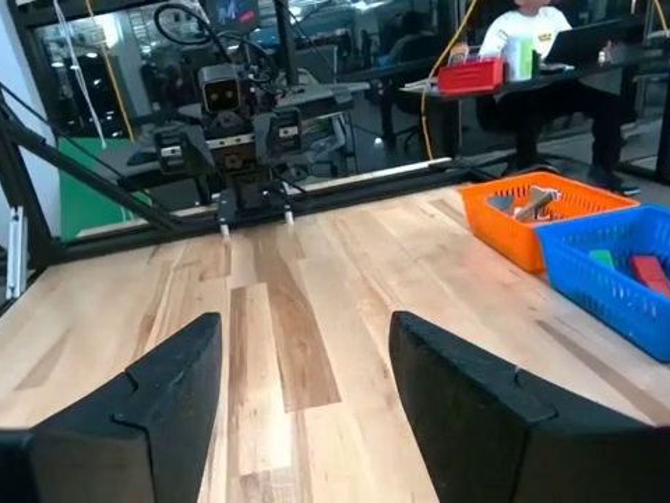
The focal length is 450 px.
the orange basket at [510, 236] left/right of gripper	right
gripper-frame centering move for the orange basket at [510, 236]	right: 23.8 centimeters and down: 9.4 centimeters
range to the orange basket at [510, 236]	46.8 centimeters
